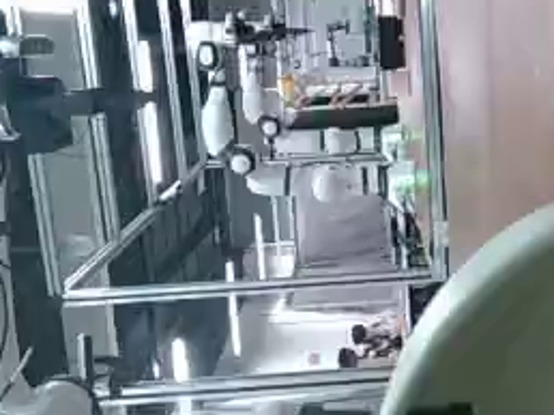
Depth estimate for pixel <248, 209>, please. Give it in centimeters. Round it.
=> 653 centimeters.
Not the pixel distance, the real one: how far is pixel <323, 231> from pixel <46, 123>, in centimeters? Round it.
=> 667 centimeters.
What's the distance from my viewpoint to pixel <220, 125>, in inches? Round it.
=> 133 inches.
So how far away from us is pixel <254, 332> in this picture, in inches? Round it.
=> 291 inches.
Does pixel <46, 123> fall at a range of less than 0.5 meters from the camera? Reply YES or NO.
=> NO.
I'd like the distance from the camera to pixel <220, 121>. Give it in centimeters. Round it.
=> 338 centimeters.
